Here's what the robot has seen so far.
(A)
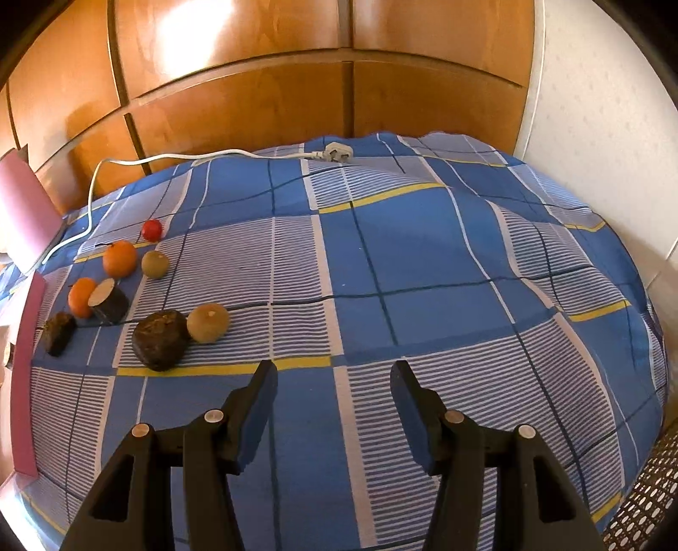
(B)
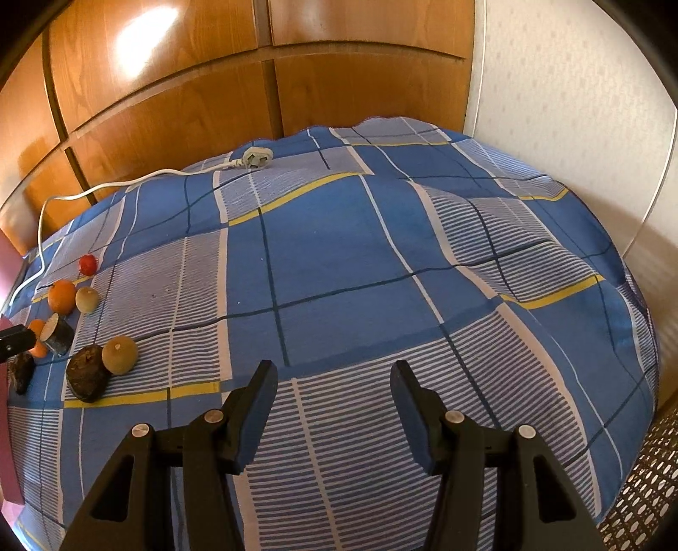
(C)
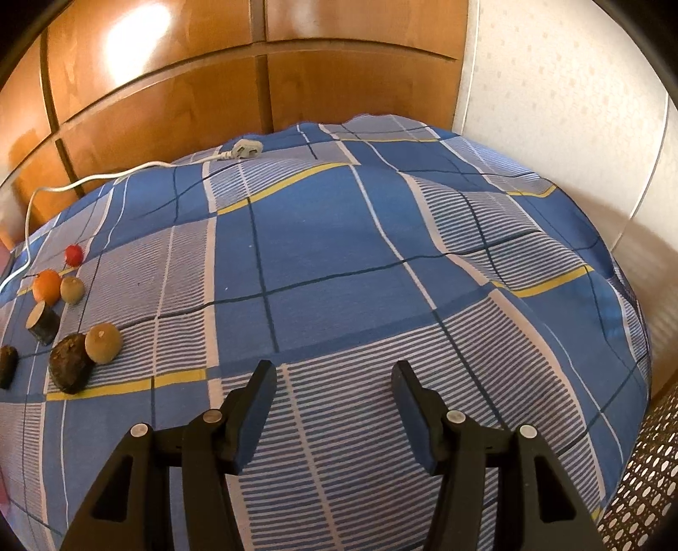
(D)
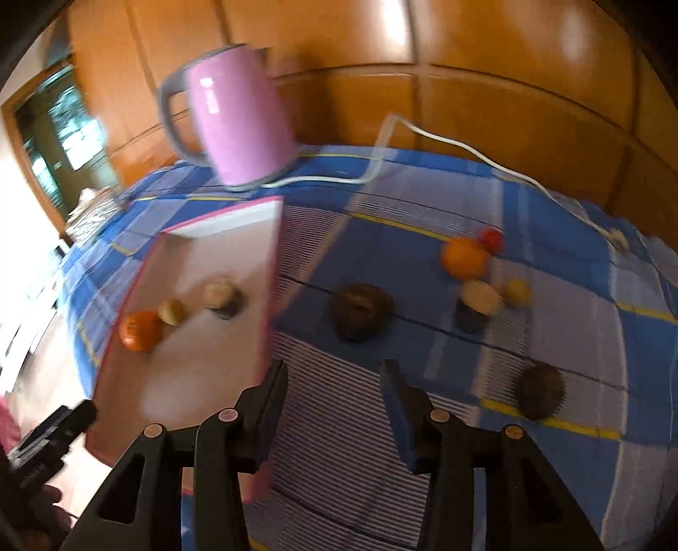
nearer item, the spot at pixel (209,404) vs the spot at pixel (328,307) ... spot at pixel (209,404)
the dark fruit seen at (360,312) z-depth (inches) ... 7.0
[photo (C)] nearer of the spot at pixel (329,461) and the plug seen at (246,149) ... spot at pixel (329,461)
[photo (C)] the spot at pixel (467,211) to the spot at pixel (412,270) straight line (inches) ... 2.8
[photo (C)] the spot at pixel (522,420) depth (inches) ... 3.6
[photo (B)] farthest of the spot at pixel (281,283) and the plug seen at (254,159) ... plug seen at (254,159)
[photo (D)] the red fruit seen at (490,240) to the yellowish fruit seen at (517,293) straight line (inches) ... 2.6
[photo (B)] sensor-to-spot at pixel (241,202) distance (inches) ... 8.8
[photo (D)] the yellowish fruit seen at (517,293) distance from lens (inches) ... 6.9
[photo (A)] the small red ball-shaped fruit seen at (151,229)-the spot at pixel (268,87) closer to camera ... small red ball-shaped fruit seen at (151,229)
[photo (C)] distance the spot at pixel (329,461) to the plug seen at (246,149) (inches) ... 12.4
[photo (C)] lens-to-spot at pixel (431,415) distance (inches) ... 2.9
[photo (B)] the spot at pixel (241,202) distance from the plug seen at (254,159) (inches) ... 3.5
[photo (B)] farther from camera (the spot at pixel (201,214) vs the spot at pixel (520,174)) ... spot at pixel (520,174)
